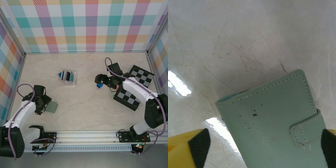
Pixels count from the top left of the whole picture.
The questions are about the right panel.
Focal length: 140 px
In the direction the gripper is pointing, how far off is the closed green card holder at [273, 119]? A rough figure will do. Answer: About 2 centimeters along the axis.
